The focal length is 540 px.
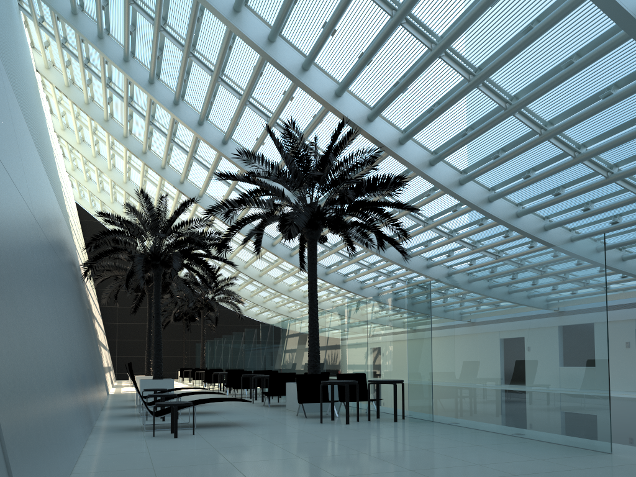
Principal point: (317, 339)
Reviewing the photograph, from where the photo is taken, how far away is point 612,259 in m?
15.6

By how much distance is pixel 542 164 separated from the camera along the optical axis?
41.3 ft

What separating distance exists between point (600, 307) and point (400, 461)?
3.11 metres

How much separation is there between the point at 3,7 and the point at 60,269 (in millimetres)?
5728

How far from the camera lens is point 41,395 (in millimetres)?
4751

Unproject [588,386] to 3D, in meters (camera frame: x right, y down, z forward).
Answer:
(3.36, 0.58, 6.73)

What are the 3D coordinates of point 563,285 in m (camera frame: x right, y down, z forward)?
(3.23, -0.71, 7.14)

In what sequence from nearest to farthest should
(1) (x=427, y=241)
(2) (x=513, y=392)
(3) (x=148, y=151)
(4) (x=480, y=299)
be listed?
(2) (x=513, y=392) → (4) (x=480, y=299) → (1) (x=427, y=241) → (3) (x=148, y=151)

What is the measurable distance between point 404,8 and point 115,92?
1403 cm

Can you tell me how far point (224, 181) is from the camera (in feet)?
69.6

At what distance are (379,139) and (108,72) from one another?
12.1 metres

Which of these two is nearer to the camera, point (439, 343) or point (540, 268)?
point (540, 268)

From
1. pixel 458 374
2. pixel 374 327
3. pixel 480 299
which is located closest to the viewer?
pixel 480 299

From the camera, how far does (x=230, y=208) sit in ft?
44.6

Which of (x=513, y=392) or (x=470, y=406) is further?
(x=470, y=406)

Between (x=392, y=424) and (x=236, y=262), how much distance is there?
73.1 feet

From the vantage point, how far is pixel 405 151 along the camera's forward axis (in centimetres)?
1342

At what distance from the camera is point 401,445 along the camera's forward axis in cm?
720

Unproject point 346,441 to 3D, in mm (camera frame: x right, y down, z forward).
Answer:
(396, 1438, 7589)

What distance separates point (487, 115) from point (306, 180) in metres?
4.16

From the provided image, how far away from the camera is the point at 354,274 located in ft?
81.0

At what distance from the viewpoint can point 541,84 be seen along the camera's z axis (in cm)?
1037

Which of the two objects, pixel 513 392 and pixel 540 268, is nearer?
pixel 540 268
